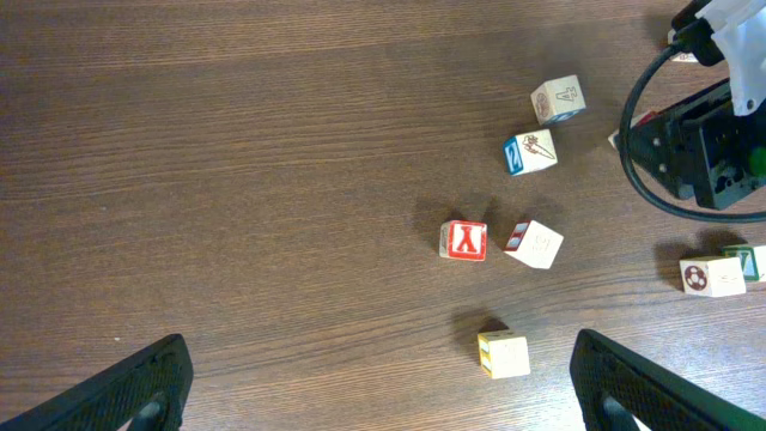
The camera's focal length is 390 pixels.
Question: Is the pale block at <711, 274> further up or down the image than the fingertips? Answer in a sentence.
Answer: In the image, the pale block at <711, 274> appears further up.

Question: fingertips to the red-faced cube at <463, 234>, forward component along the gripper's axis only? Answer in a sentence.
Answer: The remaining forward travel before the fingers are even with the red-faced cube at <463, 234> is 203 mm.

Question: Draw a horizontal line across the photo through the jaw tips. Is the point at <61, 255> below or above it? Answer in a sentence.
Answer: The point at <61, 255> appears above the jaw tips in the photo.

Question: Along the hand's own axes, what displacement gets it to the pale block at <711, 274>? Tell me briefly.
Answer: You'd move 277 mm right, 115 mm down and 200 mm forward.

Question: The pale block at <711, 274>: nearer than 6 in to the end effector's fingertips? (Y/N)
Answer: N.

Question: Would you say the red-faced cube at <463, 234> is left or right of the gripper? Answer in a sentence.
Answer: To bring the tool in line with the red-faced cube at <463, 234>, nudge it right.

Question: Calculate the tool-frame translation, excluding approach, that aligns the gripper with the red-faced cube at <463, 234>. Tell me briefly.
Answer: Go 64 mm right and 78 mm down.

